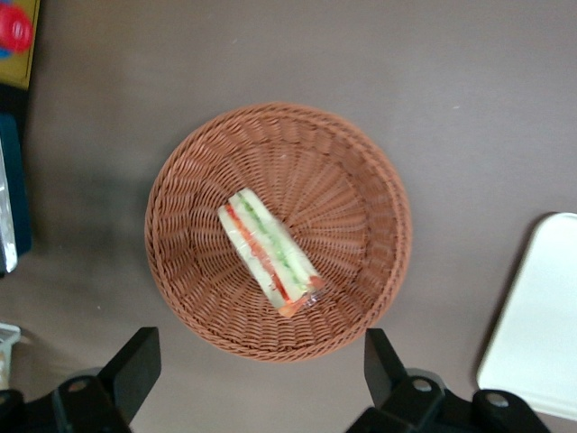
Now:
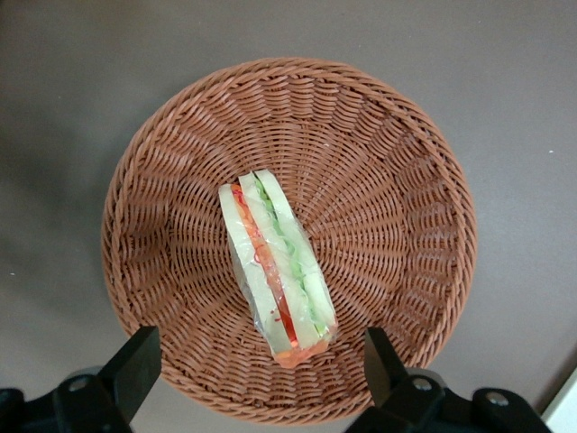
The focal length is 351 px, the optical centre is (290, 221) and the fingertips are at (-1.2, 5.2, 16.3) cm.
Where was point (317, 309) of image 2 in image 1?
[297, 276]
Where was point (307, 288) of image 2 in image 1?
[289, 264]
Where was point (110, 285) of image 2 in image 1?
[166, 297]
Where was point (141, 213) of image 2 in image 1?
[171, 242]
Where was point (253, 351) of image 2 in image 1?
[276, 315]
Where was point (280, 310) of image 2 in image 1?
[275, 283]
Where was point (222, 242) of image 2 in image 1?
[231, 246]
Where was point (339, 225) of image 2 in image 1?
[308, 211]
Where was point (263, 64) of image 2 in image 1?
[220, 119]
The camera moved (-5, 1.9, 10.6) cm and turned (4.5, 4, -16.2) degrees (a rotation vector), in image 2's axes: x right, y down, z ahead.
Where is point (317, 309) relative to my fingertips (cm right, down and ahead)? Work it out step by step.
Match in image 1: (297, 276)
Lens distortion: small
Corrected for the turn = (297, 276) rotated by (-4.5, -4, 16.2) degrees = (253, 301)
Disparity in x = 253 - 317 = -64 px
Pixels from centre = 253 - 290 = -37 px
Depth = (focal length * move right - pixels from centre * move ahead) / disparity = (351 * (-5) - (-37) * 10.6) / (-64) = (-1755 - (-392.2)) / (-64) = -1362.8 / (-64) = 21.3 cm
Right of the camera = (x - centre x) * depth / focal length = (317 - 290) * 21.3 / 351 = 1.6 cm
Down from the camera = (y - centre y) * depth / focal length = (309 - 221) * 21.3 / 351 = 5.3 cm
From the fingertips = (right, down, depth) - fingertips = (1.6, 5.3, 21.3) - (-1.2, 5.2, 16.3) = (2.8, 0.1, 5.0) cm
Is that point where the fingertips would close? no
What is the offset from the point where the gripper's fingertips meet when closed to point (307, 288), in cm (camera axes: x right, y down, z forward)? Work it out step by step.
Match in image 1: (289, 264)
Lens distortion: small
Corrected for the turn = (289, 264) rotated by (-4.5, -4, 16.2) degrees = (249, 287)
Disparity in x = 249 - 307 = -58 px
Pixels from centre = 249 - 290 = -41 px
Depth = (focal length * move right - pixels from centre * move ahead) / disparity = (351 * (-5) - (-41) * 10.6) / (-58) = (-1755 - (-434.6)) / (-58) = -1320.4 / (-58) = 22.8 cm
Right of the camera = (x - centre x) * depth / focal length = (307 - 290) * 22.8 / 351 = 1.1 cm
Down from the camera = (y - centre y) * depth / focal length = (288 - 221) * 22.8 / 351 = 4.4 cm
From the fingertips = (right, down, depth) - fingertips = (1.1, 4.4, 22.8) - (-1.2, 5.2, 16.3) = (2.3, -0.8, 6.5) cm
Is that point where the fingertips would close? no
